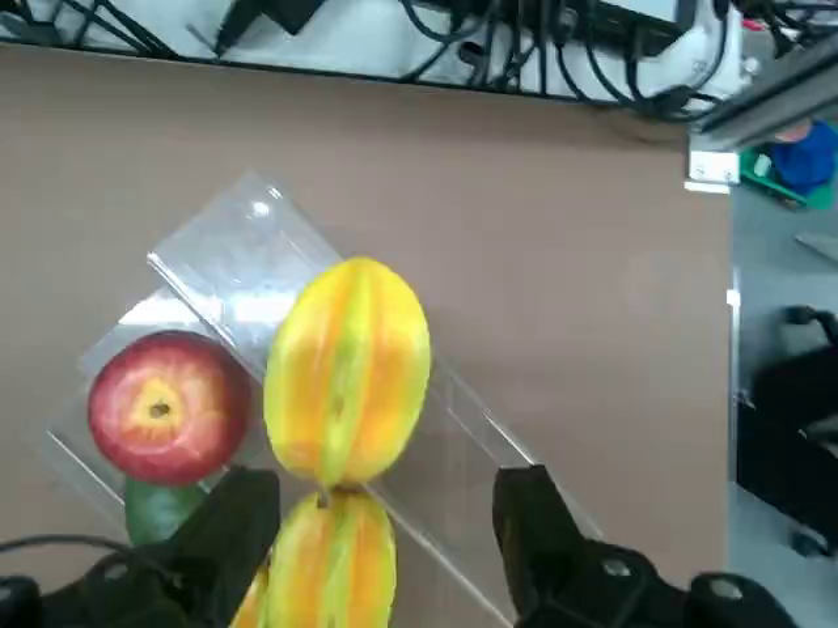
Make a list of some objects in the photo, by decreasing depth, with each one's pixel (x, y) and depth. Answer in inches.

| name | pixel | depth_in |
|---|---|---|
| black office chair | [784, 458] | 49.3 |
| clear plastic container | [66, 442] | 15.0 |
| green avocado | [153, 513] | 12.3 |
| clear plastic container | [242, 263] | 10.5 |
| red apple | [172, 407] | 9.7 |

